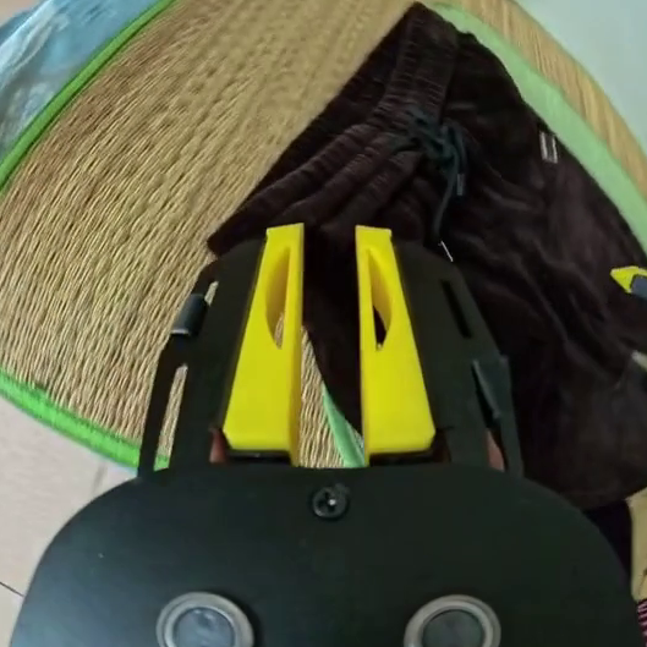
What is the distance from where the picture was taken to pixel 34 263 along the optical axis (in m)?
0.172

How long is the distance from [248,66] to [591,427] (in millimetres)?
546

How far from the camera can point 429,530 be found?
0.051 m

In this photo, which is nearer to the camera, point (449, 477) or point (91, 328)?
point (449, 477)

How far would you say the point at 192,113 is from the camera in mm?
218

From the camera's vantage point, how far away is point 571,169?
40.1cm

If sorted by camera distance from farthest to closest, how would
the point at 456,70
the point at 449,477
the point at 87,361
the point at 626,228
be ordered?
the point at 626,228 > the point at 456,70 > the point at 87,361 > the point at 449,477

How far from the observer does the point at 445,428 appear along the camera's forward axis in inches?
2.73

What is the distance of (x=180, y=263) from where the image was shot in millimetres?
208

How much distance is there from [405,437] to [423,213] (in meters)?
0.213

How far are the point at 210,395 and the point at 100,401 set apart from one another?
0.153 m

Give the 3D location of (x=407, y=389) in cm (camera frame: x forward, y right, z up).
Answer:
(7.6, 1.9, -1.5)

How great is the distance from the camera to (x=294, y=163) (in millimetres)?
243

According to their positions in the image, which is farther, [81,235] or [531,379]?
[531,379]

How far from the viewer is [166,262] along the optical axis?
20.5 centimetres

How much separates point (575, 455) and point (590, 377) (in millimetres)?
94

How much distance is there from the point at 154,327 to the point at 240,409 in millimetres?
151

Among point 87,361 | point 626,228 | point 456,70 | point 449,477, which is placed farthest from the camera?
point 626,228

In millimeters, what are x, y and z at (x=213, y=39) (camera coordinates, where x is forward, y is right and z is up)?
(225, -102, 244)

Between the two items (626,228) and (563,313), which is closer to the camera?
(563,313)

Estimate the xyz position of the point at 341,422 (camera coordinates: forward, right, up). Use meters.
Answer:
(0.221, 0.011, -0.064)

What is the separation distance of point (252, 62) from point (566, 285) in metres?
0.390

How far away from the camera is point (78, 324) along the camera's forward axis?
181mm
